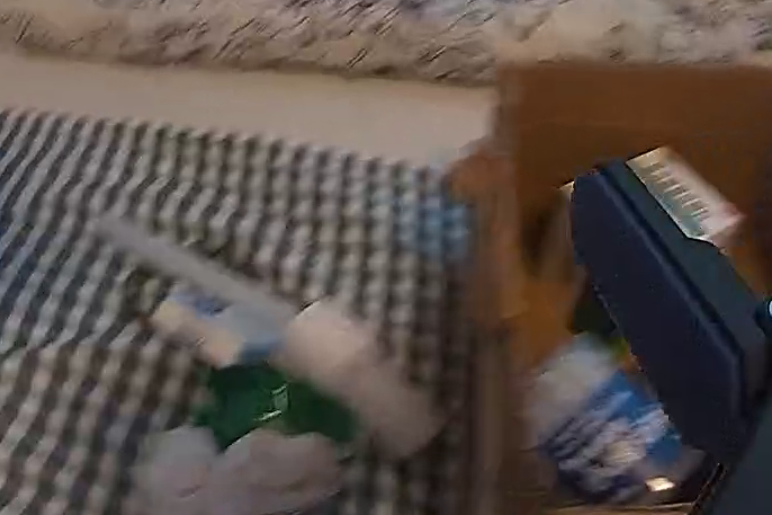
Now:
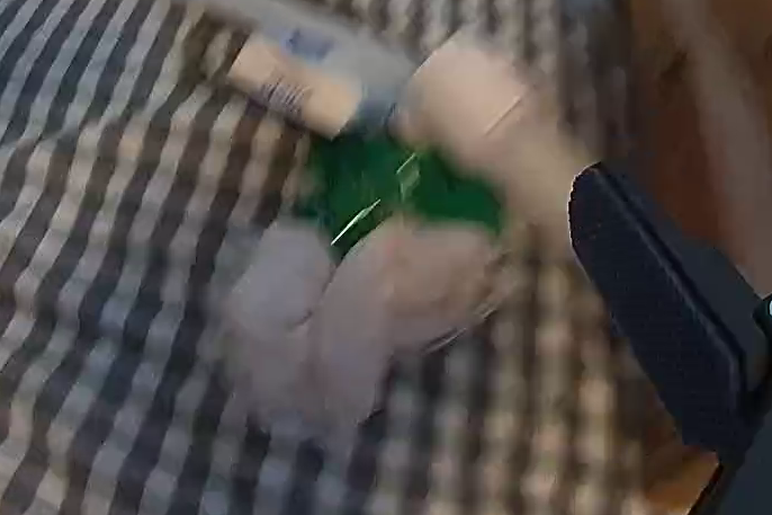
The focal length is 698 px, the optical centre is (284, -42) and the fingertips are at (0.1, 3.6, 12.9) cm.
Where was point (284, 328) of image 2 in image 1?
[179, 494]
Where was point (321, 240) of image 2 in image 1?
[210, 438]
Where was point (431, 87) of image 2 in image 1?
[298, 336]
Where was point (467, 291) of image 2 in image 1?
[319, 478]
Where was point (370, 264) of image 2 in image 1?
[245, 455]
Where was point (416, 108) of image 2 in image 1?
[288, 351]
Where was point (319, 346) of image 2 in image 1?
[205, 508]
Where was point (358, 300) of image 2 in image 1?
[236, 479]
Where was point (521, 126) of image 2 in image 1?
[362, 366]
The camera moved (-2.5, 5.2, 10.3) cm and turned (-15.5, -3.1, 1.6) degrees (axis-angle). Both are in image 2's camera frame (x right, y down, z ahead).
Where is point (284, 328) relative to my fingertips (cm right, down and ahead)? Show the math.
In image 1: (179, 494)
Lens distortion: too large to triangulate
Depth ≈ 18.5 cm
Right of the camera ≈ 0.0 cm
Down from the camera ≈ 10.9 cm
Offset = (right, down, depth) - fingertips = (0.0, 10.9, 18.5) - (0.1, 3.6, 12.9) = (-0.1, 7.3, 5.6) cm
Would closing now pinch that exact spot? no
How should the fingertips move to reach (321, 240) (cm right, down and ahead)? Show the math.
In image 1: (210, 438)
Lens distortion: too large to triangulate
Depth ≈ 21.3 cm
Right of the camera ≈ 1.2 cm
Down from the camera ≈ 9.1 cm
Offset = (right, down, depth) - fingertips = (1.2, 9.1, 21.3) - (0.1, 3.6, 12.9) = (1.1, 5.5, 8.4) cm
Would closing now pinch that exact spot? no
